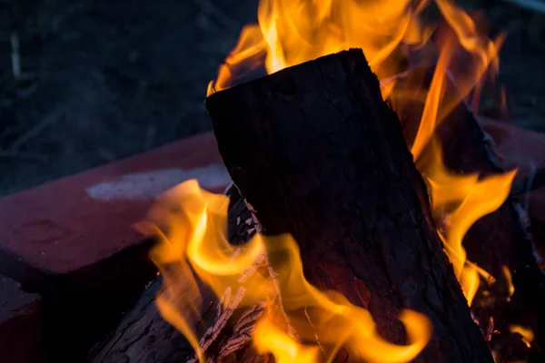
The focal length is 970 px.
> Is the width of the burning firewood @ 345,194 above 0.08 m? Return a boolean.
true
